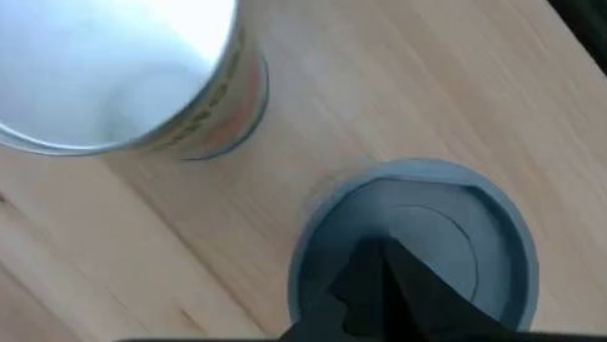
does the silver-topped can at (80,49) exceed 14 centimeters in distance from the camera No
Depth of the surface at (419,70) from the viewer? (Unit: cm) Approx. 18.7 centimeters
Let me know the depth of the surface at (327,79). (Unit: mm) Approx. 187 millimeters
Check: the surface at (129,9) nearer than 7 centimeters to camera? No
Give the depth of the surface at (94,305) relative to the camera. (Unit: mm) Approx. 229 millimeters
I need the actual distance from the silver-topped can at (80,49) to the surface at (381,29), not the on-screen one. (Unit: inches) Approx. 5.3 inches
